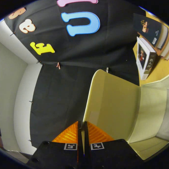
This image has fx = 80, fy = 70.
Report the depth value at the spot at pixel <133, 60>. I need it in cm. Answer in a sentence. The camera sees the spot at pixel <133, 60> at a depth of 75.3 cm.
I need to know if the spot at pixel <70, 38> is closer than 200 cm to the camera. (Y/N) Y.
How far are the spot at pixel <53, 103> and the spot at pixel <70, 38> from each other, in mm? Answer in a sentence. The straight-line distance between the spot at pixel <53, 103> and the spot at pixel <70, 38> is 940 mm.
